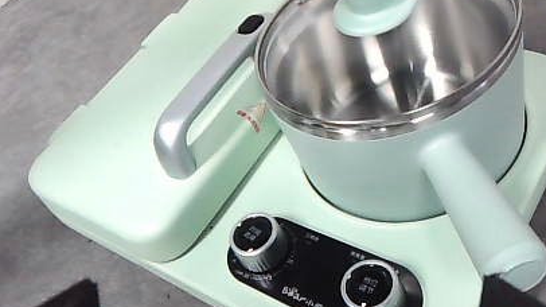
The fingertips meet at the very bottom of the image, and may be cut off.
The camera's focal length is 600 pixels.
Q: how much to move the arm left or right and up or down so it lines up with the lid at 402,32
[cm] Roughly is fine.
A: 7 cm right, 1 cm up
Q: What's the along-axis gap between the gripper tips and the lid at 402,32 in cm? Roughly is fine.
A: 26 cm
